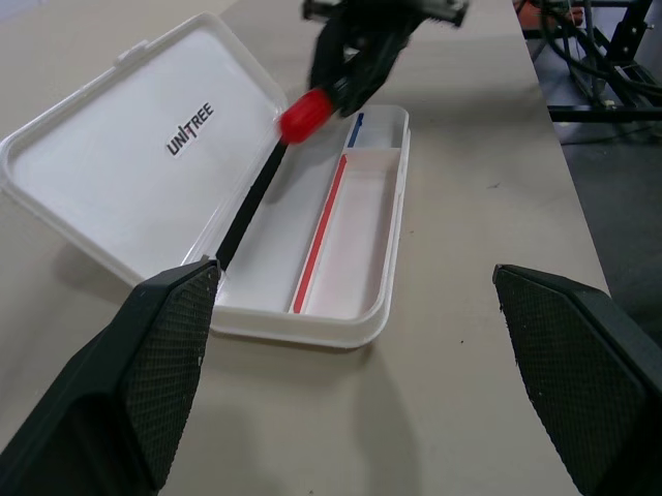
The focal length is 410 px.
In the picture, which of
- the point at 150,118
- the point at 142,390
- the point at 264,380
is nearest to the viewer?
the point at 142,390

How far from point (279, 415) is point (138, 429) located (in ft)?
0.357

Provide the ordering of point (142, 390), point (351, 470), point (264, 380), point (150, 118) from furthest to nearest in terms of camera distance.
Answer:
point (150, 118)
point (264, 380)
point (351, 470)
point (142, 390)

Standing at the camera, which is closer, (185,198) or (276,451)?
(276,451)

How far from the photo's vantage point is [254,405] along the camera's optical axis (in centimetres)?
16.7

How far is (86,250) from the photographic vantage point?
0.161 m

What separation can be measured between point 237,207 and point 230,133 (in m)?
0.052

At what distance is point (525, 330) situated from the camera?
90 mm

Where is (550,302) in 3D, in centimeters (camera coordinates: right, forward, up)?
(4.3, 8.0, -1.0)

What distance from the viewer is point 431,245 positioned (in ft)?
0.726

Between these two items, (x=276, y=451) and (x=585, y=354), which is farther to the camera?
(x=276, y=451)

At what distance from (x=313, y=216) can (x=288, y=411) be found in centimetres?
11.6

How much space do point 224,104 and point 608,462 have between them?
0.855 ft

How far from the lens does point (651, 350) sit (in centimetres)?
6.3

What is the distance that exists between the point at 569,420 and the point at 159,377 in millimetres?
72

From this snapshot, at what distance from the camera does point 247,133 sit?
270 millimetres

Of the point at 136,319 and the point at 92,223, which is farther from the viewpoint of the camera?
the point at 92,223

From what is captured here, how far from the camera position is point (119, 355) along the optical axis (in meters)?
0.062

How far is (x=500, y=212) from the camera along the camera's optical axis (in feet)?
0.767

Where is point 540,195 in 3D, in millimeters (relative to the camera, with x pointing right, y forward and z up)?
(124, 241, 32)

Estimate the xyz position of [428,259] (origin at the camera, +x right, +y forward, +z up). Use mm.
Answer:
(51, 214, -6)

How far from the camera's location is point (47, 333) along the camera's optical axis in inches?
7.99

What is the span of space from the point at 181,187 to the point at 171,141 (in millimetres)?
27
